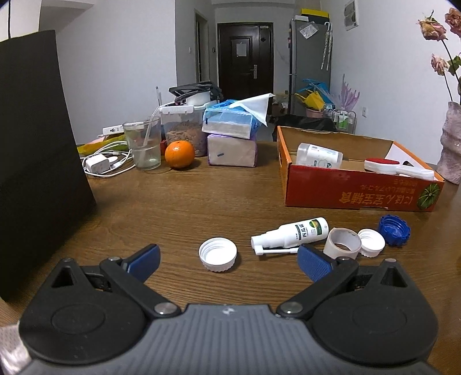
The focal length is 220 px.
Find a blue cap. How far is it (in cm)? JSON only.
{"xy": [393, 229], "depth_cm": 23.9}
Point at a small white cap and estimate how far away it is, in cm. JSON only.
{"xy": [372, 247], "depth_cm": 21.9}
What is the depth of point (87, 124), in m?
2.714
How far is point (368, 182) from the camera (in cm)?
27.6
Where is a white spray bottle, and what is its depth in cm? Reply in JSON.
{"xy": [291, 235], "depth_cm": 23.5}
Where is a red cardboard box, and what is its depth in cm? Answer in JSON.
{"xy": [360, 196], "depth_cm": 29.2}
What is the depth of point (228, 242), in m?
0.238
